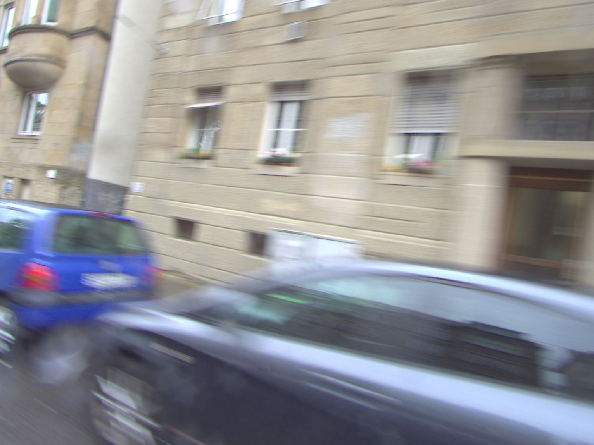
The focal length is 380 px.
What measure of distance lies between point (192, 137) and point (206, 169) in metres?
1.16

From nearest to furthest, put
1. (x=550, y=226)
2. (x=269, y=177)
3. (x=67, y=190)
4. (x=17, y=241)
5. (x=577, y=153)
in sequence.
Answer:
(x=17, y=241) → (x=577, y=153) → (x=550, y=226) → (x=269, y=177) → (x=67, y=190)

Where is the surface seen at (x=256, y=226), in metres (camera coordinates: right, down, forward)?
(-0.80, 0.08, 7.54)

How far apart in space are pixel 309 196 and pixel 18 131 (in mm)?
12132

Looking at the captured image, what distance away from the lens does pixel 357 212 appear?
654cm

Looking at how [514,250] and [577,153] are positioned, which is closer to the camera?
[577,153]

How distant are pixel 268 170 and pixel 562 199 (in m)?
4.88

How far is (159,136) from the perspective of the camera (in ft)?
30.6

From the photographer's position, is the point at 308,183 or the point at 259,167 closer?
the point at 308,183

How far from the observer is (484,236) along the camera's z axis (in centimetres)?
549

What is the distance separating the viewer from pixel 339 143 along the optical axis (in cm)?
689

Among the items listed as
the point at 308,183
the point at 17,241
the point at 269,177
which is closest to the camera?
the point at 17,241

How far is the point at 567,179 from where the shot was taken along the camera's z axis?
17.9ft

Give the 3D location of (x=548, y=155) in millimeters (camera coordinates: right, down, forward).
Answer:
(3327, -854, 5149)

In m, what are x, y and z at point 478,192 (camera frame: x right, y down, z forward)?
(2.59, -0.41, 5.55)

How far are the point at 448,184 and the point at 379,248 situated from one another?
4.64 feet

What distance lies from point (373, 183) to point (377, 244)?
1.01m

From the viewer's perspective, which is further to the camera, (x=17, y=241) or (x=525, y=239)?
(x=525, y=239)

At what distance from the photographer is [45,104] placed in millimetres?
14703

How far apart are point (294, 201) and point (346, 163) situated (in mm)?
1189

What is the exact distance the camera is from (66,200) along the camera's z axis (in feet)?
36.6

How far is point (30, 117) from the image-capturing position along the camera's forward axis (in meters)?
13.1

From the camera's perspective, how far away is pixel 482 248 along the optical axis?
18.0 ft
